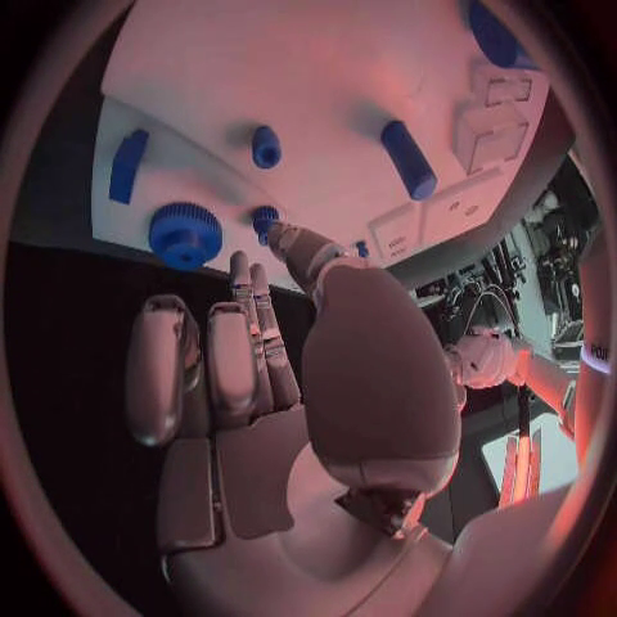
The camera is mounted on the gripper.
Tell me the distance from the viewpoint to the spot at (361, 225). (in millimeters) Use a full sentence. The spot at (361, 225) lies at roughly 175 mm from the camera.
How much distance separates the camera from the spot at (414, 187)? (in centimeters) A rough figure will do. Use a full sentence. The distance between the lens and the spot at (414, 187) is 7 cm.
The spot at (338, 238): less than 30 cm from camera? yes
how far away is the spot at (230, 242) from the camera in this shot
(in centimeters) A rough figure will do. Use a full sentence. In this image, the depth of the spot at (230, 242) is roughly 15 cm.
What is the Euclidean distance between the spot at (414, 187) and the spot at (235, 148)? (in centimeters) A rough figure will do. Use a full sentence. Taking depth into account, the spot at (414, 187) and the spot at (235, 148) are 9 cm apart.
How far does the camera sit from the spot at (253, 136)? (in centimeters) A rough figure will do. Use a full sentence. The spot at (253, 136) is at a depth of 6 cm.
